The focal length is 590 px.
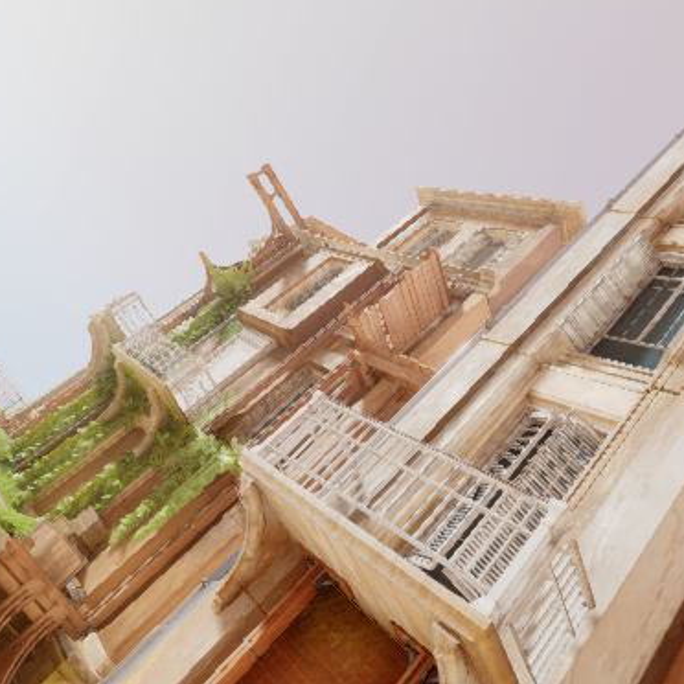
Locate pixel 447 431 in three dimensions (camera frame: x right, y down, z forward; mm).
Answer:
(1332, 1099, 7944)

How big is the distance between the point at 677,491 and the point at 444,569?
7.75 feet

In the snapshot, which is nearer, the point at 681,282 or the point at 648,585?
the point at 648,585

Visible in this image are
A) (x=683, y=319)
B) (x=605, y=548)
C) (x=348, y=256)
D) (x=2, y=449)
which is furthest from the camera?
(x=348, y=256)

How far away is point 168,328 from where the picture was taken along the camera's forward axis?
19927mm

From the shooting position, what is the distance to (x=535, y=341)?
28.7 feet

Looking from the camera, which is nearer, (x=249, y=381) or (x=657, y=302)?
(x=657, y=302)

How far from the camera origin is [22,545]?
10.2 meters

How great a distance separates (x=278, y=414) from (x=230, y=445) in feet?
5.50

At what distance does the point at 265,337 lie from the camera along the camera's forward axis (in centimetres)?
1801

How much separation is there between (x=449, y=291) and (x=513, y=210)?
4751mm

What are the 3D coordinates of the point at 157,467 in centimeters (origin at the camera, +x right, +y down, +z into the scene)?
(-477, 312, 1516)

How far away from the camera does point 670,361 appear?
25.4 feet

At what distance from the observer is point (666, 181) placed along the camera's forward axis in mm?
10779

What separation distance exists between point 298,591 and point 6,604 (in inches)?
263

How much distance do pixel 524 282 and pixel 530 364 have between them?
9.63 metres

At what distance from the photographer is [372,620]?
6389 millimetres

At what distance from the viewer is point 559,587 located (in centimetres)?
515

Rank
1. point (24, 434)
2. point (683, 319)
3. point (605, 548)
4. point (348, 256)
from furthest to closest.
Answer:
point (348, 256)
point (24, 434)
point (683, 319)
point (605, 548)

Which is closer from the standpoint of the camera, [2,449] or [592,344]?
[592,344]

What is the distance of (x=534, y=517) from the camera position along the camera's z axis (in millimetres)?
6811

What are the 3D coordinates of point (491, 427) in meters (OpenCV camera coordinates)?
(1.89, 1.04, 7.91)

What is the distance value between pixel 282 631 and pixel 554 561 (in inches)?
112
